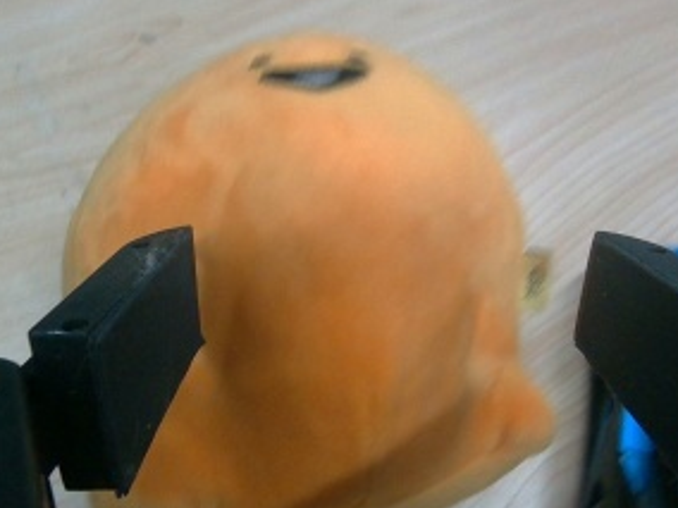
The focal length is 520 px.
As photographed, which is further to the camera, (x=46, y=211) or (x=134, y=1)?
(x=134, y=1)

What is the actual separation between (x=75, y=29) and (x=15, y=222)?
0.121 metres

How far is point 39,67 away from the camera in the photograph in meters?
0.262

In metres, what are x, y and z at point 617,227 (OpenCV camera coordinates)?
(0.121, -0.011, 0.223)

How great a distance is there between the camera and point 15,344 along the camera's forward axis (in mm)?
195

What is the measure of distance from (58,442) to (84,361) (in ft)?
0.040

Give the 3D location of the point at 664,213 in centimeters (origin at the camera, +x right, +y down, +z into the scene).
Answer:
(14.4, -1.8, 22.7)

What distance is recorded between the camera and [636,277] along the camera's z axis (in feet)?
0.274

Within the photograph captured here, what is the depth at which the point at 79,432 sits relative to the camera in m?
0.066

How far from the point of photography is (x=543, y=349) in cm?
19.8

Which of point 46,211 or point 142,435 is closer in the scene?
point 142,435

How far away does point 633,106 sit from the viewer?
25.6 centimetres

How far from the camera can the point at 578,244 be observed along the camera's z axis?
8.64 inches

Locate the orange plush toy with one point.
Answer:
(313, 304)

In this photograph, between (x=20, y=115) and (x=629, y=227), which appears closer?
(x=629, y=227)

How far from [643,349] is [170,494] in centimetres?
12.6

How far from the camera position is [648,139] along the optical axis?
0.807ft

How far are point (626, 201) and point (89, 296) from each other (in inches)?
8.99
